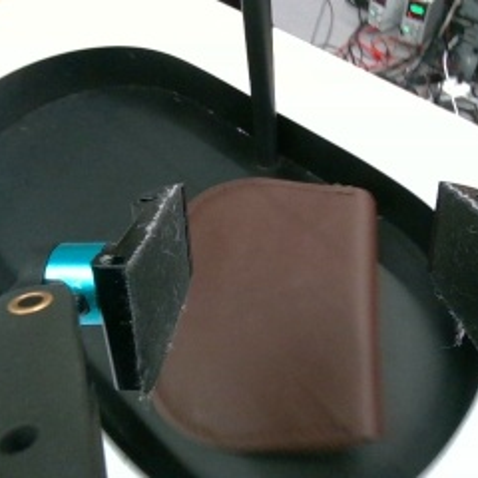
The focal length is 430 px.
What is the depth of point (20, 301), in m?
0.07
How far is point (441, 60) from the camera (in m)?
1.26
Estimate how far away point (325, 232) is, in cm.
18.7
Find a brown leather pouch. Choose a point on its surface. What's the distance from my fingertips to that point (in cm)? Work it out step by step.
Where the fingertips would meet: pixel (310, 263), depth ≈ 11.2 cm
Brown leather pouch: pixel (269, 387), depth ≈ 15.9 cm
Ahead = object depth − fingertip depth = 15.9 − 11.2 = 4.7 cm
Right of the fingertips ≈ -1.1 cm
Down from the fingertips ≈ 4.8 cm
Total distance = √(ahead² + right² + down²) = √(4.7² + (-1.1)² + 4.8²) = 6.8 cm
